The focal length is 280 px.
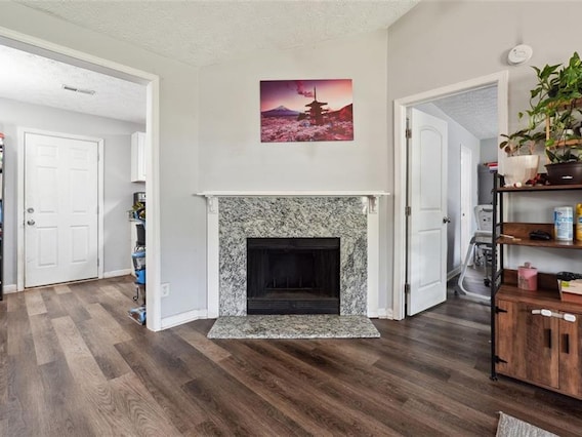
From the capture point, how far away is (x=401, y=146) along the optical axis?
2.59 metres

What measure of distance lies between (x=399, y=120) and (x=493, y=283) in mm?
1607

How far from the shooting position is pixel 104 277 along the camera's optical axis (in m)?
4.37

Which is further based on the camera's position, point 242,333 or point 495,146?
point 495,146

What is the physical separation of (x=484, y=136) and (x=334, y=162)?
4.34 m

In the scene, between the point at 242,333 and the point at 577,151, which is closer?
the point at 577,151

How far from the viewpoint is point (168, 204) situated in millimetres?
2569

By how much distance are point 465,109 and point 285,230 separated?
10.2 ft

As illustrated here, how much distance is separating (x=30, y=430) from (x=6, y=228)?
3402 millimetres

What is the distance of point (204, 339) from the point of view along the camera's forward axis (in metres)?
2.32

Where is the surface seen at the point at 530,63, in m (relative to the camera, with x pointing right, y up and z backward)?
(1.60, 1.04, -1.83)

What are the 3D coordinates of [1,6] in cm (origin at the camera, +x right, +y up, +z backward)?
(-188, 137, -183)

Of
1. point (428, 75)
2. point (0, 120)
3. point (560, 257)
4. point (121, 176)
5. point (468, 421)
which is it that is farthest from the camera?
point (121, 176)

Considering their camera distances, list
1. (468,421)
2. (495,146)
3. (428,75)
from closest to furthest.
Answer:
(468,421)
(428,75)
(495,146)

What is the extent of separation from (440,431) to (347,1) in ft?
9.38

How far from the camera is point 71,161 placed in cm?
411

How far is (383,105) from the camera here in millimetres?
2676

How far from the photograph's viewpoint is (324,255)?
2844 millimetres

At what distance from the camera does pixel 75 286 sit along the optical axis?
391cm

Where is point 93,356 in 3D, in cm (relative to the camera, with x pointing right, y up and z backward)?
(-145, -102, -207)

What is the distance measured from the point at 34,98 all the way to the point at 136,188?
1.65 metres

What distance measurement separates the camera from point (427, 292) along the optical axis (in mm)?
2907

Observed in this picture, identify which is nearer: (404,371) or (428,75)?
(404,371)
